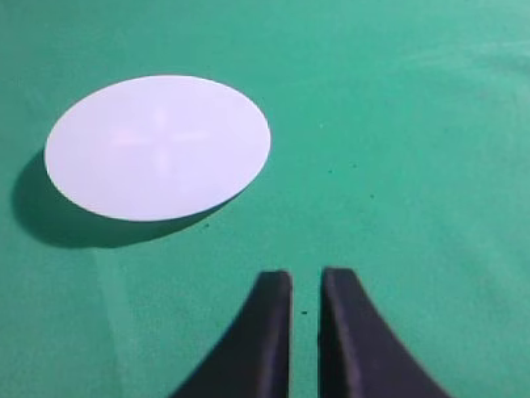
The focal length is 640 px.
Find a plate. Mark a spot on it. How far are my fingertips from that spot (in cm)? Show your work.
Where the fingertips would meet: at (308, 318), depth ≈ 12.0 cm
Plate: at (159, 146), depth ≈ 34.6 cm
Ahead = object depth − fingertip depth = 34.6 − 12.0 = 22.6 cm
Right of the fingertips ≈ -7.6 cm
Down from the fingertips ≈ -3.3 cm
Straight-line distance = √(ahead² + right² + down²) = √(22.6² + (-7.6)² + (-3.3)²) = 24.1 cm
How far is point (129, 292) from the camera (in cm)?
28.1
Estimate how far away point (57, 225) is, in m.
0.317
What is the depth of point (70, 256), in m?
0.300
